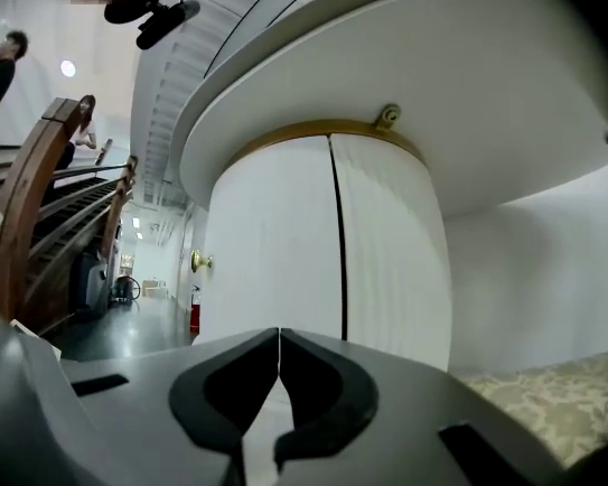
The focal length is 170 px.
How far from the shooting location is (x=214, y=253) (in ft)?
0.508

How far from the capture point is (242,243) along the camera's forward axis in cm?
13.4

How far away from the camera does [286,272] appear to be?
11.7 centimetres

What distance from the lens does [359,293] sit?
0.356 ft

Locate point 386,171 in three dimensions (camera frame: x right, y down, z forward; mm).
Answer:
(74, -63, 140)

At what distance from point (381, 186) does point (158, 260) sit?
489.9cm

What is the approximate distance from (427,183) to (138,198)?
5124mm

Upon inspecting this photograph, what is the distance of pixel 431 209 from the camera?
155mm

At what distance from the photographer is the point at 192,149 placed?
175mm

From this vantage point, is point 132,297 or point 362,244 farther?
point 132,297

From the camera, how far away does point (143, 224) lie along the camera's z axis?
10.769ft

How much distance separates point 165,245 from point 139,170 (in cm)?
205.1

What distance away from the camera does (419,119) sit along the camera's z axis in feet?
0.473

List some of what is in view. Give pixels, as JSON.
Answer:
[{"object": "tabletop", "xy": [431, 66]}]

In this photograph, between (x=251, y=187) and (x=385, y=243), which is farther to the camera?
(x=251, y=187)

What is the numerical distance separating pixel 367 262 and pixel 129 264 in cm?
496.3

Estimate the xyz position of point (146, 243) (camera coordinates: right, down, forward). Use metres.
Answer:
(-3.958, -0.016, 3.222)

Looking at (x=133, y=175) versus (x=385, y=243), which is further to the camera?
(x=133, y=175)
